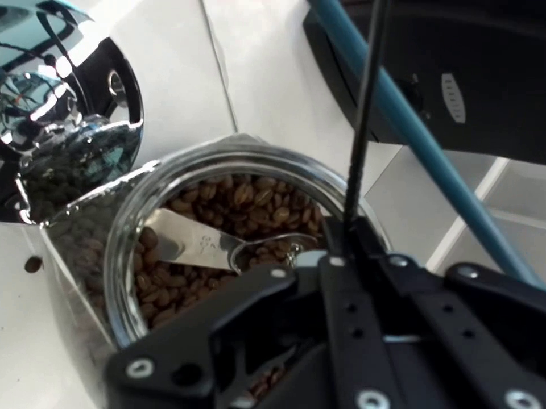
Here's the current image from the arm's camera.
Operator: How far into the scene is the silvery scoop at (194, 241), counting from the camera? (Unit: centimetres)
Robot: In this image, the depth of the silvery scoop at (194, 241) is roughly 19.8 cm.
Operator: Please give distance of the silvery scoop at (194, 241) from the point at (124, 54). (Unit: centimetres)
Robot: The silvery scoop at (194, 241) and the point at (124, 54) sit about 13.2 cm from each other.
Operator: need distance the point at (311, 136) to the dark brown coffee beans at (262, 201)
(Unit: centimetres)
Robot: A string stretched from the point at (311, 136) to the dark brown coffee beans at (262, 201) would measure 17.3 cm.
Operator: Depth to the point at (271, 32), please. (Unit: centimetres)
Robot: The camera's distance to the point at (271, 32) comes out to 32.5 cm.
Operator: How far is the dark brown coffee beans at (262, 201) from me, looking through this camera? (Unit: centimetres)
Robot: The camera sees the dark brown coffee beans at (262, 201) at a depth of 21.9 cm.
